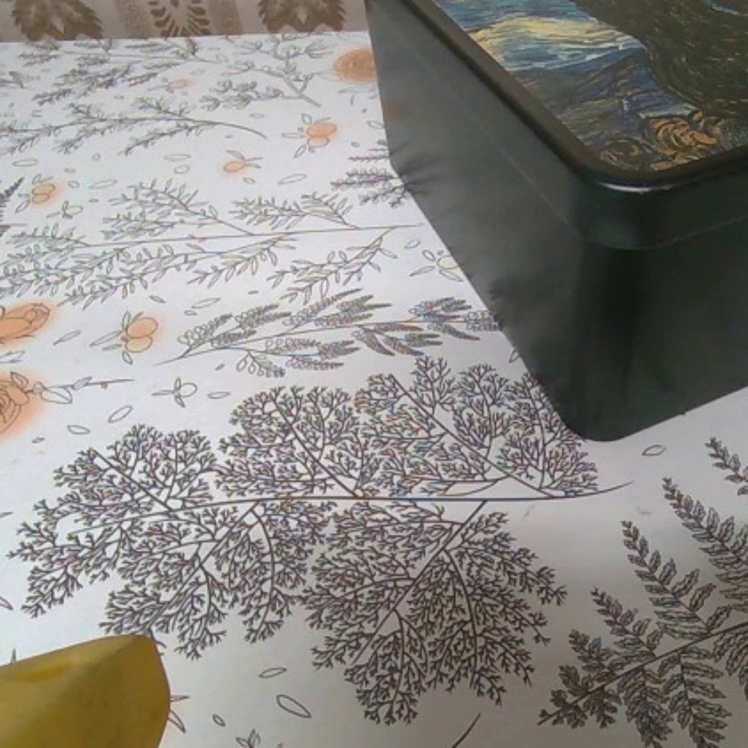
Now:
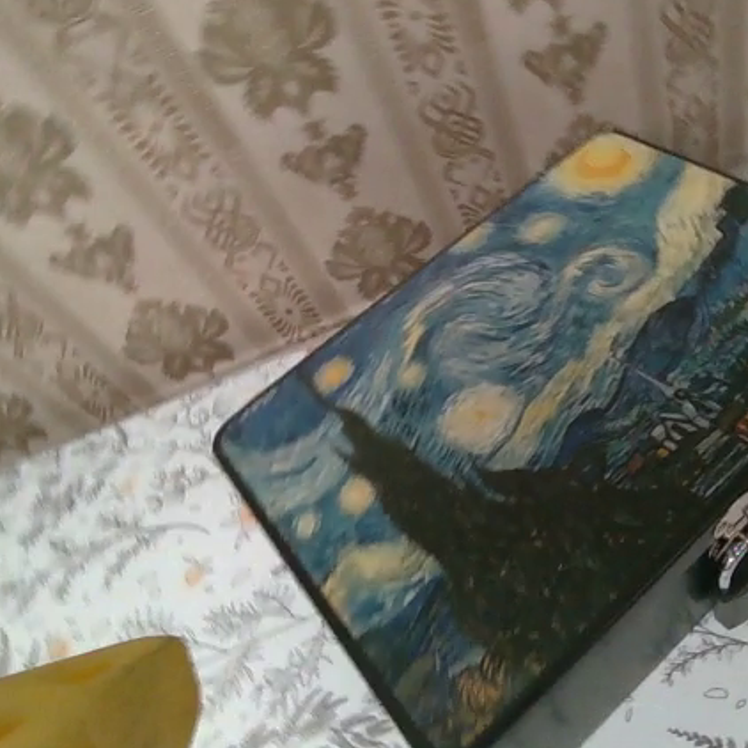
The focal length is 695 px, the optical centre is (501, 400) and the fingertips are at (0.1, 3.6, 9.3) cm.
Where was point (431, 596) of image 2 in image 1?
[624, 60]
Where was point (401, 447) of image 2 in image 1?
out of view
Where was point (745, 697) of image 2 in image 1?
out of view
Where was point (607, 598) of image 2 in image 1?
out of view
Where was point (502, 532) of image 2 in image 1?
[732, 33]
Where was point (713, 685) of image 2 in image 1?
out of view
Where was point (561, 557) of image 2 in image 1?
out of view
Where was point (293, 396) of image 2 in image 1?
out of view
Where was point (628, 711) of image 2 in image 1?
out of view
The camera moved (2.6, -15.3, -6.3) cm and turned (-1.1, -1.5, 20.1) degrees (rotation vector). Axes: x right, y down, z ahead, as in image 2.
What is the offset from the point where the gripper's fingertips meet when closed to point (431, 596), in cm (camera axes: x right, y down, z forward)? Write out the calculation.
Same point in image 1: (624, 60)
Lens distortion: small
Without the rotation = (624, 60) rotated by (1.1, 1.5, -20.1) degrees = (515, 17)
Parallax in y = 17 - 596 = -579 px
Pixels from centre = 17 - 400 = -383 px
Depth = (focal length * move down - pixels from centre * move ahead) / parallax = (695 * (-15.3) - (-383) * (-6.3)) / (-579) = (-10633.5 - 2412.9) / (-579) = -13046.4 / (-579) = 22.5 cm
Right of the camera = (x - centre x) * depth / focal length = (431 - 501) * 22.5 / 695 = -2.3 cm
Down from the camera = (y - centre y) * depth / focal length = (596 - 400) * 22.5 / 695 = 6.3 cm
From the fingertips = (right, down, depth) - fingertips = (-2.3, 6.3, 22.5) - (0.1, 3.6, 9.3) = (-2.4, 2.7, 13.2) cm
If I closed now, would that point be between the fingertips? no
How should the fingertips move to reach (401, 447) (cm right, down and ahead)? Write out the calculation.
Same point in image 1: out of view, so can't triangulate
Depth ≈ 26.2 cm
Right of the camera = (x - centre x) * depth / focal length = (401 - 501) * 26.2 / 695 = -3.8 cm
Down from the camera = (y - centre y) * depth / focal length = (447 - 400) * 26.2 / 695 = 1.8 cm
From the fingertips = (right, down, depth) - fingertips = (-3.8, 1.8, 26.2) - (0.1, 3.6, 9.3) = (-3.9, -1.8, 16.9) cm
If I closed now, would that point be between the fingertips? no
